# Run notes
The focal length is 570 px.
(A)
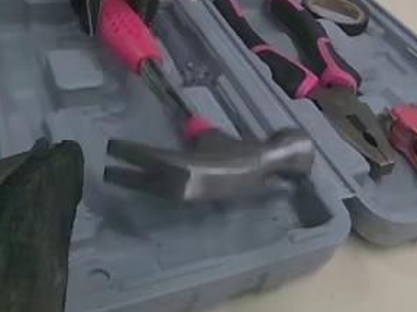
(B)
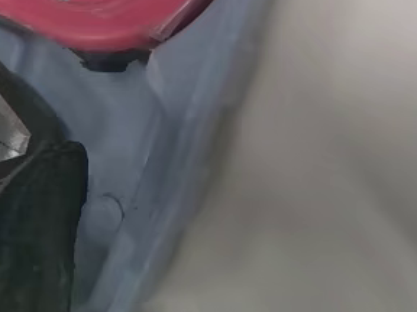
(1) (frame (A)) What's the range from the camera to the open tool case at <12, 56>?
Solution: 11.0 in
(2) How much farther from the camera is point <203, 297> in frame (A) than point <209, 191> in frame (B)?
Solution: 3.1 in
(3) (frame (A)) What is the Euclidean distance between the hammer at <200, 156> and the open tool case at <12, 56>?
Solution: 5.4 in
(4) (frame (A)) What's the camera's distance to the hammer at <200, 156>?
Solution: 7.5 in
